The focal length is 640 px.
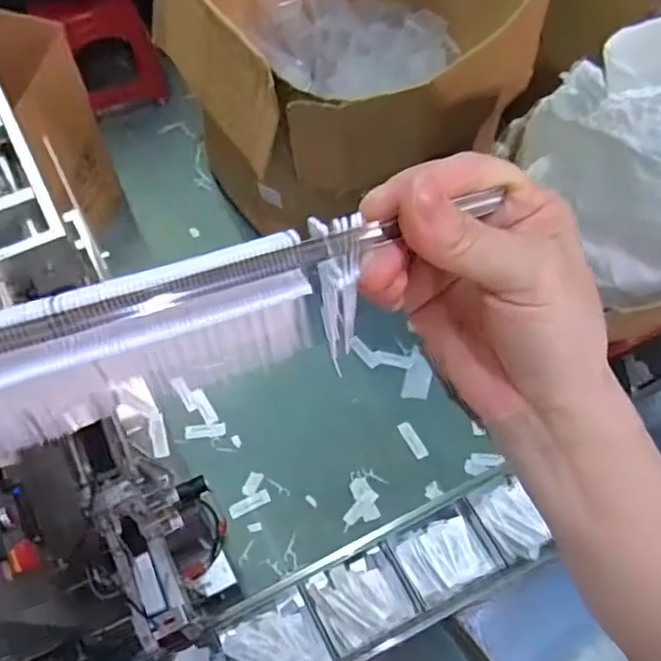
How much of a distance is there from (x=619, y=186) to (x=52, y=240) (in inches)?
27.31

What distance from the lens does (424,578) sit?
0.975 m

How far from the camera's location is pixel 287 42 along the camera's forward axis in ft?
5.217

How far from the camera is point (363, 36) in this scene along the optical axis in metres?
1.653

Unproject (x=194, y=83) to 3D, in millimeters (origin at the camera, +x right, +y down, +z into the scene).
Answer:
(-284, -501, 1424)

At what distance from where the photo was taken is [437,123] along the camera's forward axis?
4.054 feet

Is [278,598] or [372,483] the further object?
[372,483]

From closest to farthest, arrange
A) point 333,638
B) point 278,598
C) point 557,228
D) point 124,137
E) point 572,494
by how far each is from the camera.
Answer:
point 557,228, point 572,494, point 333,638, point 278,598, point 124,137

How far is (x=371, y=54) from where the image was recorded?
5.399 ft

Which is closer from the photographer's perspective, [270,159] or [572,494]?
[572,494]

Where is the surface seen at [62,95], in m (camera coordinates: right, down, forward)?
(-0.541, -0.460, 1.373)

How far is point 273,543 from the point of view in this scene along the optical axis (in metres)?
1.334

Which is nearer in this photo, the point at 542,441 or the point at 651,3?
the point at 542,441

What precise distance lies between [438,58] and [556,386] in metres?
1.580

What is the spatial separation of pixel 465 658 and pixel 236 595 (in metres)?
0.482

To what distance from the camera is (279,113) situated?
3.970 feet

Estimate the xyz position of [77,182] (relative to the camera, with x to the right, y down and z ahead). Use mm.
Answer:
(-561, -317, 1481)

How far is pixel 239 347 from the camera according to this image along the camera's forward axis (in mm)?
1445

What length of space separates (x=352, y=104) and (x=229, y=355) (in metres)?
0.589

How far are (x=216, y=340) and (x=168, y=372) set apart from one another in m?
0.131

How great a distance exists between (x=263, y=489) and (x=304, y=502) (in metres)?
0.096

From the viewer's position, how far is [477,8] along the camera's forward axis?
1.555 metres

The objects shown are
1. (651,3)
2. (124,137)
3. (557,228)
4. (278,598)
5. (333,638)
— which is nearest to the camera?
(557,228)
